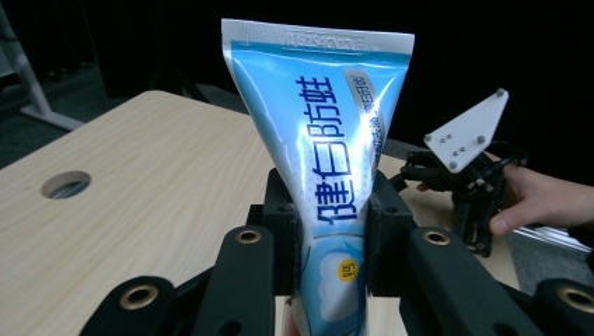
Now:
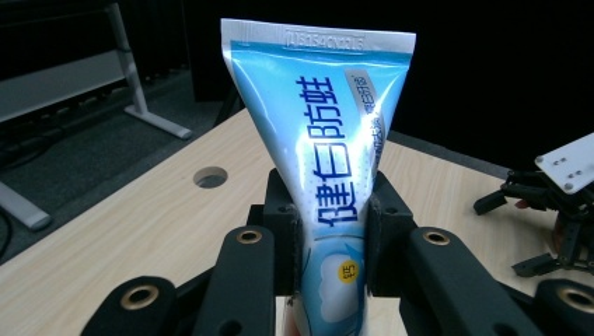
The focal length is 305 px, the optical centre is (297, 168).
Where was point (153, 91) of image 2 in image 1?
[60, 88]
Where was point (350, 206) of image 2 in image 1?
moved
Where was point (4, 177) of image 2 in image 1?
out of view
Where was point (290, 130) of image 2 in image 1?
moved
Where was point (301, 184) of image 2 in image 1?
moved
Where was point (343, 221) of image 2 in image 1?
moved
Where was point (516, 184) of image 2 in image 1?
[415, 165]
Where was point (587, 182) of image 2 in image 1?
[471, 159]
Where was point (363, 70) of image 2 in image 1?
moved
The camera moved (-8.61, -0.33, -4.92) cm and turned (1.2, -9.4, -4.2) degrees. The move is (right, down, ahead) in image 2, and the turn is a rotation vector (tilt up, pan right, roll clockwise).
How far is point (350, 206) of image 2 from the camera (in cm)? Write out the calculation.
In image 1: it moved, so can't triangulate
Depth ≈ 8.4 cm
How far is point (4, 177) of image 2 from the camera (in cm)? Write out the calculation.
In image 1: out of view, so can't triangulate
Depth ≈ 133.9 cm
